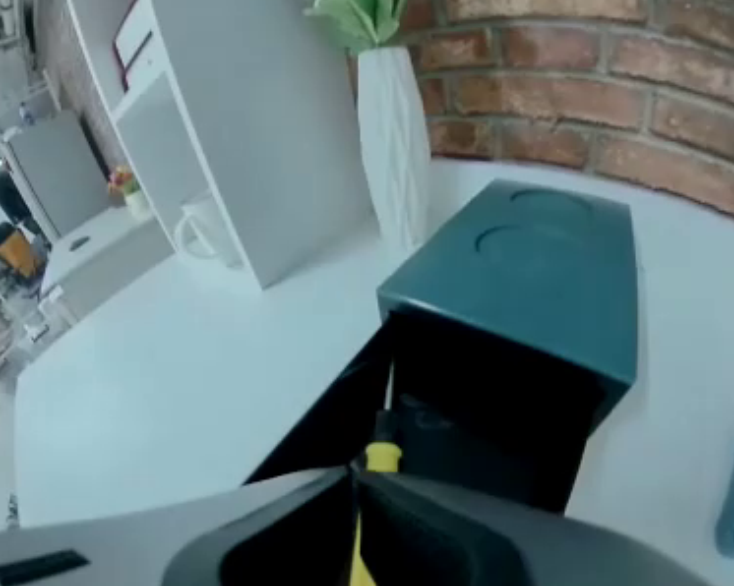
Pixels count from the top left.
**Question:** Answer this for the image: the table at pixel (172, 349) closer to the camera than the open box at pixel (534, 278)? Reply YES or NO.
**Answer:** NO

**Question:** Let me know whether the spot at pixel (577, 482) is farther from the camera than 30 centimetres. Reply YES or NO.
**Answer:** NO

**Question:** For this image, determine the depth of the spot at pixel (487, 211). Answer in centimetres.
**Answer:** 26 centimetres

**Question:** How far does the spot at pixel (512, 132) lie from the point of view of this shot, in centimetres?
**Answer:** 35 centimetres

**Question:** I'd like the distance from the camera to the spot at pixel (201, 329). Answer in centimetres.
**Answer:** 30 centimetres

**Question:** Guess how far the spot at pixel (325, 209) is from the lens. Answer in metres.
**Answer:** 0.39 metres

